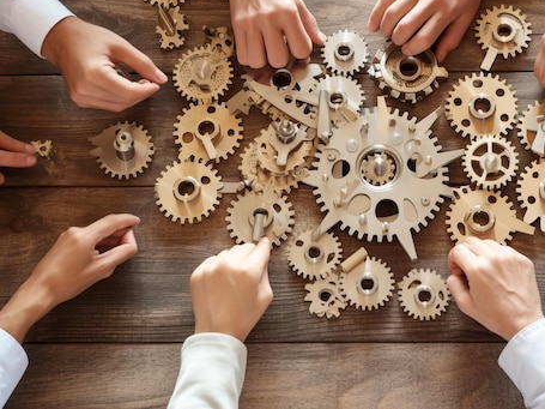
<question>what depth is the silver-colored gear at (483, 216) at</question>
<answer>41.5 inches</answer>
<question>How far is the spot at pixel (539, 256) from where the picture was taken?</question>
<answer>41.2 inches</answer>
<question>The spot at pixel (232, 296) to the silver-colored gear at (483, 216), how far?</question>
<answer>10.1 inches</answer>
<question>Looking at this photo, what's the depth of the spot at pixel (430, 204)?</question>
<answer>41.3 inches</answer>
